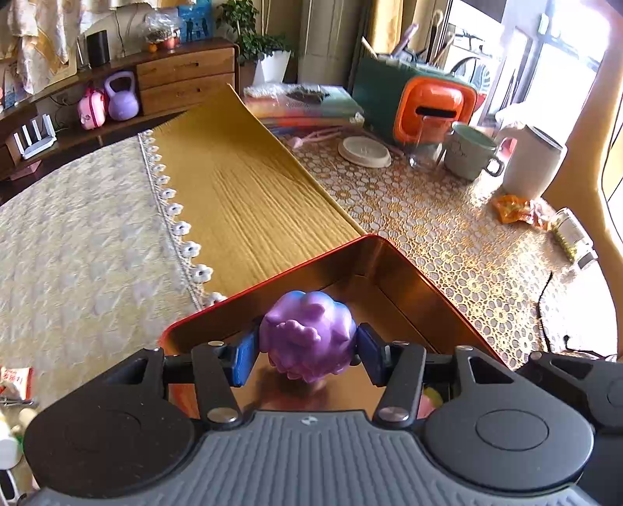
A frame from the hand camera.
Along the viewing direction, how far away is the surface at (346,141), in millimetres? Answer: The depth is 435 millimetres.
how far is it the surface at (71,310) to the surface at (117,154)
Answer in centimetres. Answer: Just about 29.7 centimetres.
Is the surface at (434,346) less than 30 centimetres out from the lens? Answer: yes
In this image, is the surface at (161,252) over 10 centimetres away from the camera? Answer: yes
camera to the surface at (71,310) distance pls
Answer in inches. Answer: Around 8.4 inches.
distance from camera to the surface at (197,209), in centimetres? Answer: It's about 31.6 centimetres away.
